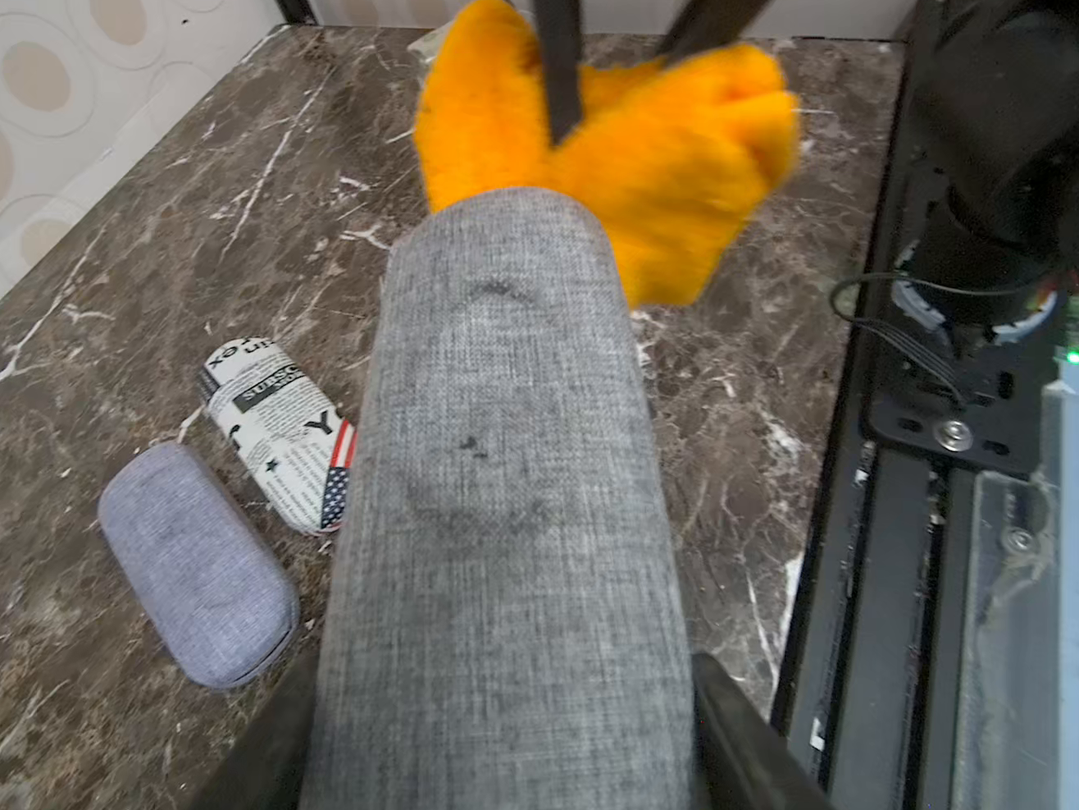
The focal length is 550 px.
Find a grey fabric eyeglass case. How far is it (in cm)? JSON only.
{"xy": [216, 592], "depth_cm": 28.5}
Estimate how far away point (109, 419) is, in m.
0.417
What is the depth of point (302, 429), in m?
0.329
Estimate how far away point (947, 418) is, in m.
0.273
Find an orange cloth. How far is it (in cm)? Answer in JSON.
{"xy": [681, 151], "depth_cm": 15.0}
